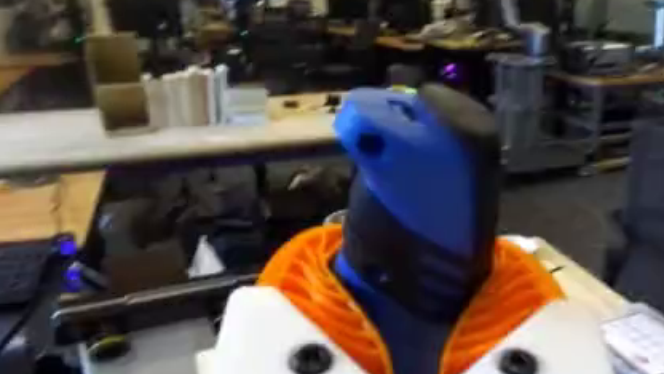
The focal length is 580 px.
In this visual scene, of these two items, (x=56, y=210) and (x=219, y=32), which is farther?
(x=219, y=32)

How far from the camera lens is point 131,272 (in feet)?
3.282

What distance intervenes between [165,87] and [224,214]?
2.306ft

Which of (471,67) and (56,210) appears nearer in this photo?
(56,210)

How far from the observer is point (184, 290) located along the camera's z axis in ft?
1.157

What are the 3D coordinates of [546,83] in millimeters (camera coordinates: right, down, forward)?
(1585, -764, 4192)

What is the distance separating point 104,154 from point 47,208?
1.087 feet

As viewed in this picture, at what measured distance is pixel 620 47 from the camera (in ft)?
13.083

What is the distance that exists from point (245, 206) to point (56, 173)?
0.999 m

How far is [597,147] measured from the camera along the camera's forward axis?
407.6 centimetres

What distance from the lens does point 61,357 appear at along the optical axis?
1.148 ft

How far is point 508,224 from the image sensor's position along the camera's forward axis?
3142mm

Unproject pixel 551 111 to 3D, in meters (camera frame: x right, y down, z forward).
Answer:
(1.637, -0.569, 4.227)

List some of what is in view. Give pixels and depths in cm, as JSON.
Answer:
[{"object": "blue screwdriver", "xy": [417, 202], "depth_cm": 15.7}]

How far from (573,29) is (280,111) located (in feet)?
11.557

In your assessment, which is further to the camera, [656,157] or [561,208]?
[561,208]

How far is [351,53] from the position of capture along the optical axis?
4873 mm

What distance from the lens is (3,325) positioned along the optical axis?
802mm
